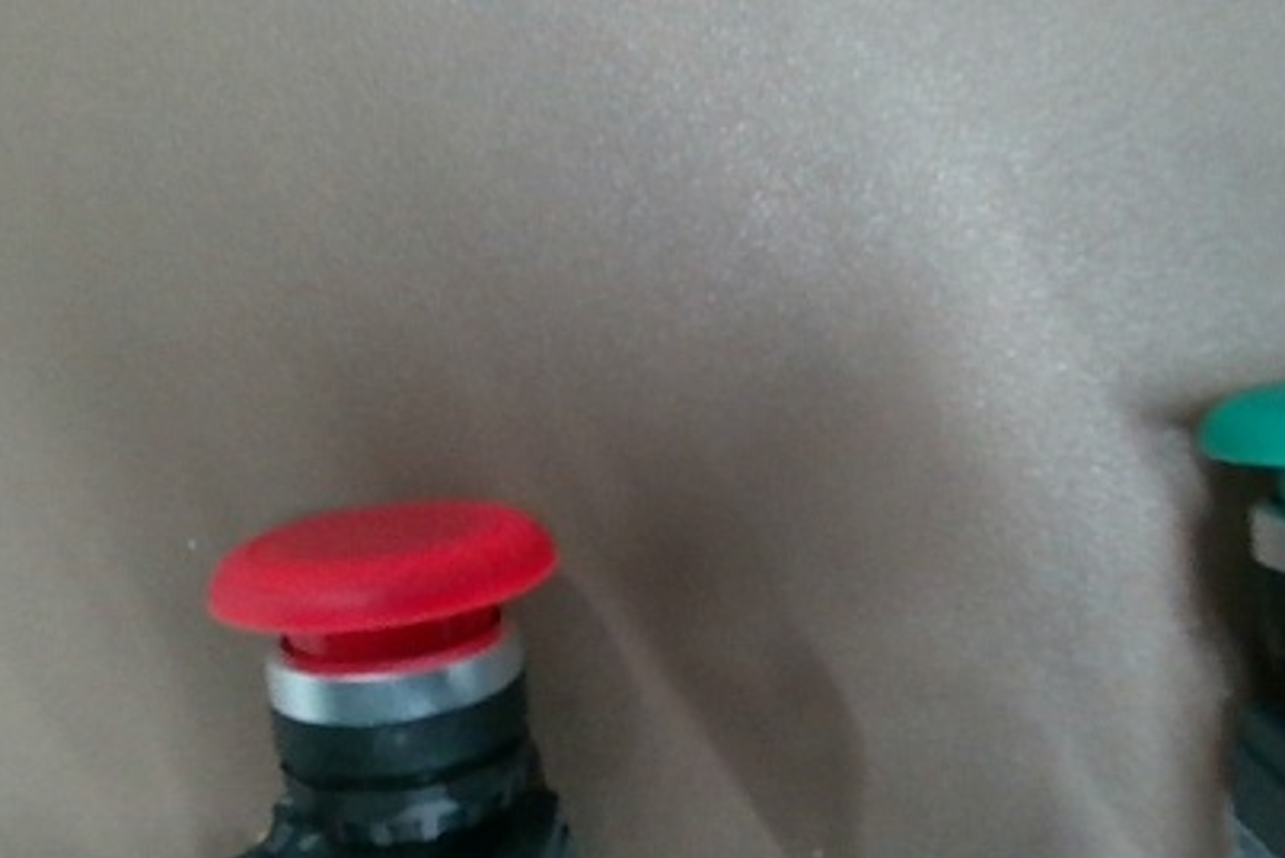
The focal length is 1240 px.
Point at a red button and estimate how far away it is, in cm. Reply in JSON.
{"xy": [368, 588], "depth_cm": 12.7}
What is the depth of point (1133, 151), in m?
0.144
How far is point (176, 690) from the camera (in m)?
0.163
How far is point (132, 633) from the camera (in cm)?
16.2
